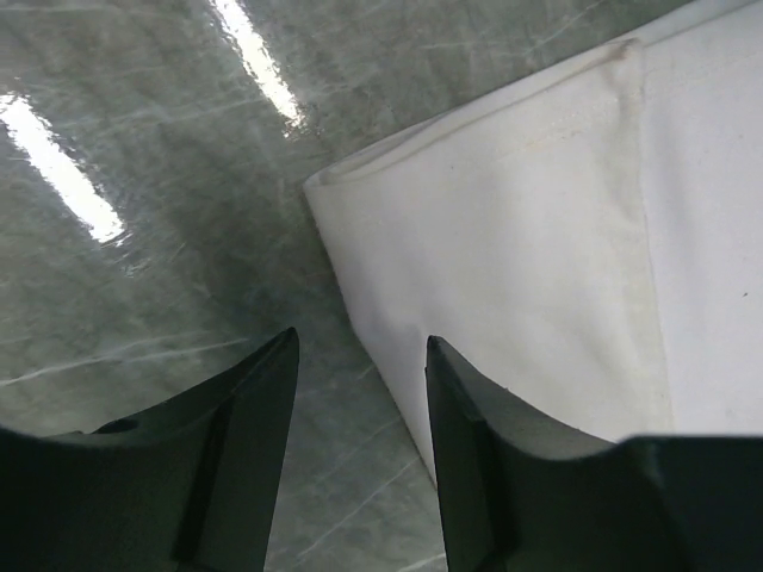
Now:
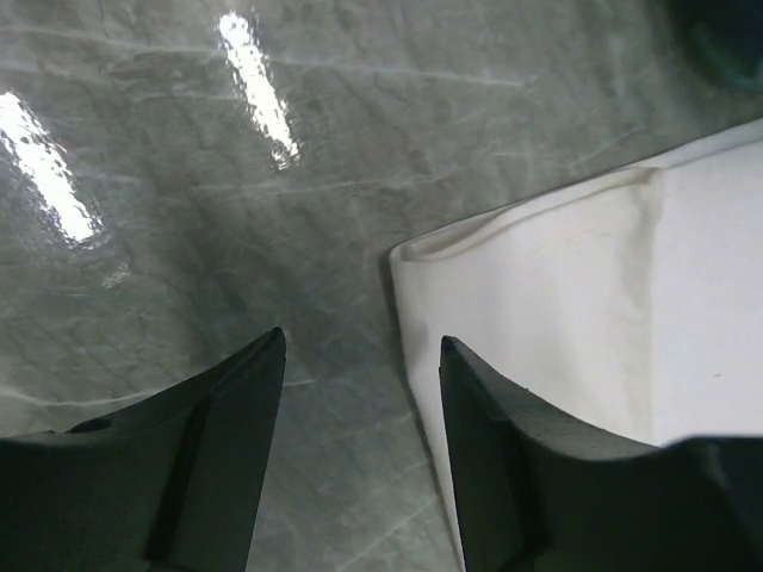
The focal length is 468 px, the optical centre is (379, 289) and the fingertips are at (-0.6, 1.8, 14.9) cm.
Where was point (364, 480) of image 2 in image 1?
[328, 445]
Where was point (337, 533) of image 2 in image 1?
[309, 503]
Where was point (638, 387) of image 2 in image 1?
[643, 316]
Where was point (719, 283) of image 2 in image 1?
[735, 181]
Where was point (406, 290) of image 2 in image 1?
[326, 221]
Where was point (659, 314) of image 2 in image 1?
[660, 225]
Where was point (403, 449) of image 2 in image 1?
[369, 409]
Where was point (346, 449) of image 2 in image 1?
[302, 413]
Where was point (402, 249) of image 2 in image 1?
[319, 176]
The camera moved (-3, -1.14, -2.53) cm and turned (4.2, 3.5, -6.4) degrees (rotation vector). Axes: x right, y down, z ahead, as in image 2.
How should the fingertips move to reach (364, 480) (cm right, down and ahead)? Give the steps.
Match in image 1: (328, 445)
Lens distortion: small
With the camera's turn undone = (328, 445) rotated by (-4.2, -3.5, 6.4) degrees = (277, 477)
Disparity in x = 277 - 364 = -87 px
Pixels from centre = 277 - 379 = -102 px
Depth = (focal length · move right - pixels from centre · move ahead) / disparity = (468 · (-3) - (-102) · (-2.53)) / (-87) = (-1404 - 258.06) / (-87) = -1662.06 / (-87) = 19.1 cm
Right of the camera = (x - centre x) · depth / focal length = (364 - 379) · 19.1 / 468 = -0.6 cm
Down from the camera = (y - centre y) · depth / focal length = (480 - 289) · 19.1 / 468 = 7.8 cm
From the fingertips = (right, down, depth) - fingertips = (-0.6, 7.8, 19.1) - (-0.6, 1.8, 14.9) = (0.0, 6.0, 4.2) cm
Between the fingers? no
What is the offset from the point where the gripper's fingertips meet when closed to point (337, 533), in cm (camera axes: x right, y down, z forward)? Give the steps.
Match in image 1: (309, 503)
Lens distortion: small
With the camera's turn undone = (309, 503) rotated by (-4.2, -3.5, 6.4) degrees = (250, 538)
Disparity in x = 250 - 337 = -87 px
Pixels from centre = 250 - 379 = -129 px
Depth = (focal length · move right - pixels from centre · move ahead) / disparity = (468 · (-3) - (-129) · (-2.53)) / (-87) = (-1404 - 326.37) / (-87) = -1730.37 / (-87) = 19.9 cm
Right of the camera = (x - centre x) · depth / focal length = (337 - 379) · 19.9 / 468 = -1.8 cm
Down from the camera = (y - centre y) · depth / focal length = (533 - 289) · 19.9 / 468 = 10.4 cm
From the fingertips = (right, down, depth) - fingertips = (-1.8, 10.4, 19.9) - (-0.6, 1.8, 14.9) = (-1.2, 8.6, 5.0) cm
Between the fingers? no
